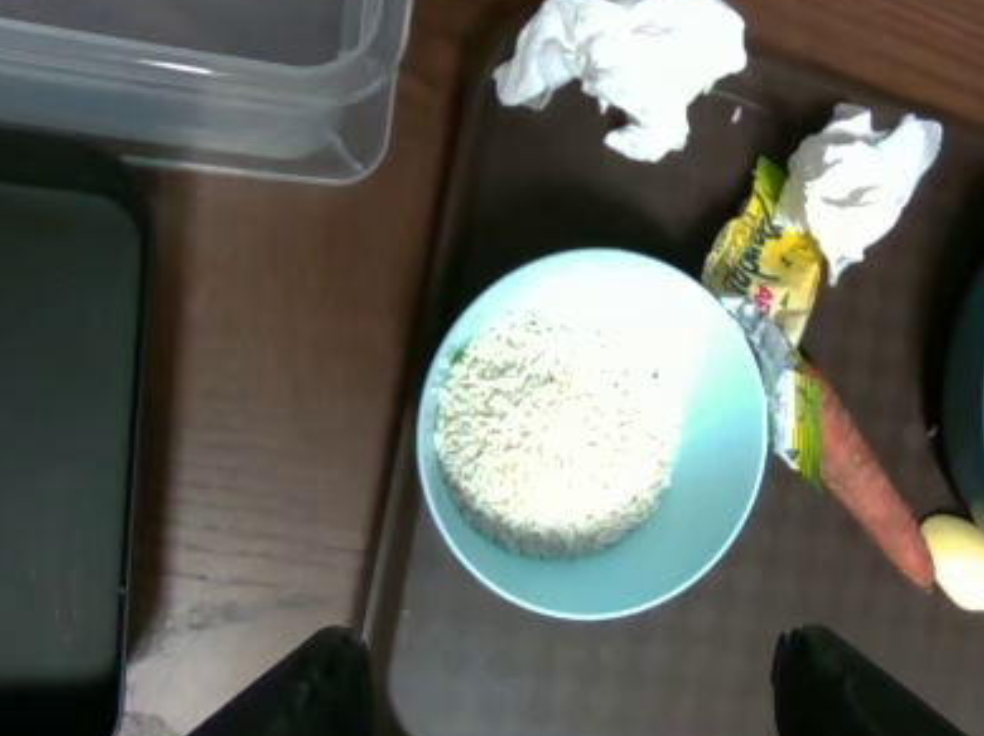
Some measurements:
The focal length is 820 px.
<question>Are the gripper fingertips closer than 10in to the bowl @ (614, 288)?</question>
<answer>yes</answer>
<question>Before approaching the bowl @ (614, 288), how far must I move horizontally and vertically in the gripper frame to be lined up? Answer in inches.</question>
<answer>Shift 0.7in to the right and 0.9in down.</answer>
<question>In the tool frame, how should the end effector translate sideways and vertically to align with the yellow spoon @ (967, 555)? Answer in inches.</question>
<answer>Shift 6.8in to the right and 5.9in down.</answer>
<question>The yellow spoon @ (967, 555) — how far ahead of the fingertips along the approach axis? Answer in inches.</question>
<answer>Something like 8.4in.</answer>
